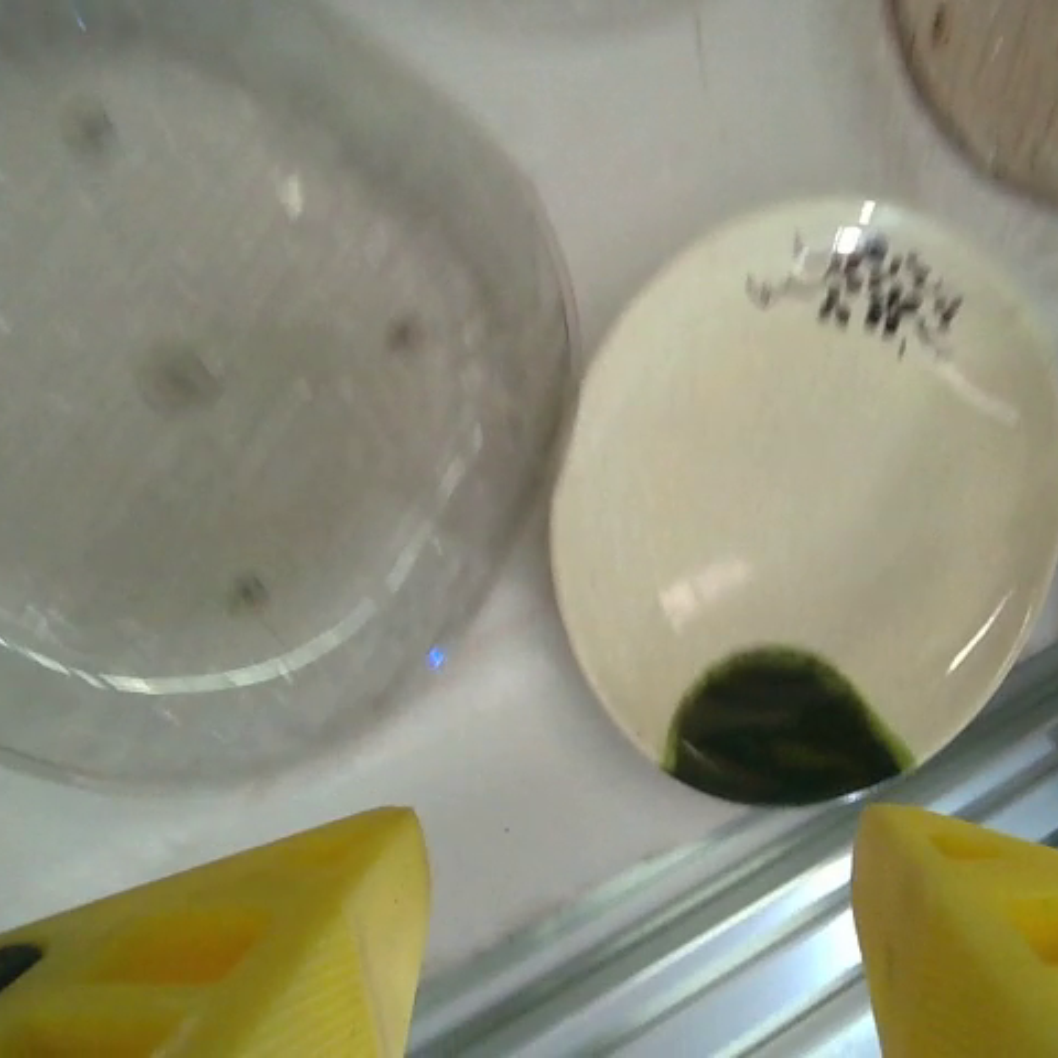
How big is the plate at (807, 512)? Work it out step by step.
True size ≈ 15.2 cm
Edge pixels: (729, 796), (894, 206)
Apparent size = sqrt((894 - 729)^2 + (796 - 206)^2) = 613 px
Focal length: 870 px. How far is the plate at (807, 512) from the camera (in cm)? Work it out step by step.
Depth = focal length * true size / apparent size = 870 * 15.2 / 613 = 21.6 cm
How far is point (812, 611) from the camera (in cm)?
23.6
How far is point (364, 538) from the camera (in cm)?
18.7
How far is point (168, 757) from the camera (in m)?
0.179
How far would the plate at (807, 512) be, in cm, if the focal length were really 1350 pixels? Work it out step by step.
Depth = focal length * true size / apparent size = 1350 * 15.2 / 613 = 33.5 cm
